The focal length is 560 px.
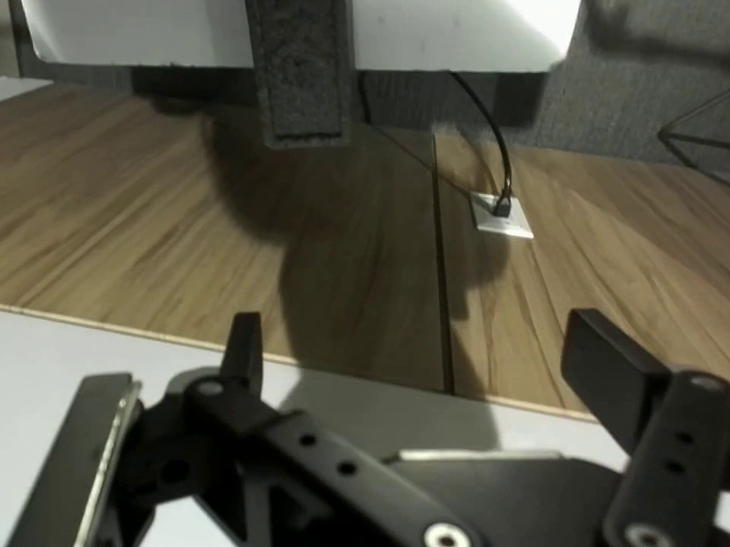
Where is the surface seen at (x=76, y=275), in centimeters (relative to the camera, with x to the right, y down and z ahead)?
(-32.0, 0.2, 59.4)

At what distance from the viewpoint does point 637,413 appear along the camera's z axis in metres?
0.132

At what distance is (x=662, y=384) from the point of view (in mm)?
130

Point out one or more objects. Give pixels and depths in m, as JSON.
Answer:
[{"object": "small white plate", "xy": [513, 223], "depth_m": 0.835}]

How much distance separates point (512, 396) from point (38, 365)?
0.424 m

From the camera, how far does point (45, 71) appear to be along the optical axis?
1.306 metres

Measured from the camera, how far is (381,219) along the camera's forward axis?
0.807 metres

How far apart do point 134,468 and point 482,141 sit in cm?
115.8

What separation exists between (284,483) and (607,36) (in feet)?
3.963

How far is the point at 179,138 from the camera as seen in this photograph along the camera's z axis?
102.9 centimetres

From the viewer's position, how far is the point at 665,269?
761 mm

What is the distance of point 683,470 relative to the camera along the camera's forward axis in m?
0.090

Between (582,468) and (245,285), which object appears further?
(245,285)

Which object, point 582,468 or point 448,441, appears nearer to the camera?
point 582,468

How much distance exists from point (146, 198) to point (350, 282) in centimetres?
35.0

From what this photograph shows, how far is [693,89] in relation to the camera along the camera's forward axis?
1.126 meters

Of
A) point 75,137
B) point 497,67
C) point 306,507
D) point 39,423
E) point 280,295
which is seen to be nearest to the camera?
point 306,507

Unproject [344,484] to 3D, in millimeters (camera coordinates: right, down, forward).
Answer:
(-3, 31, 81)
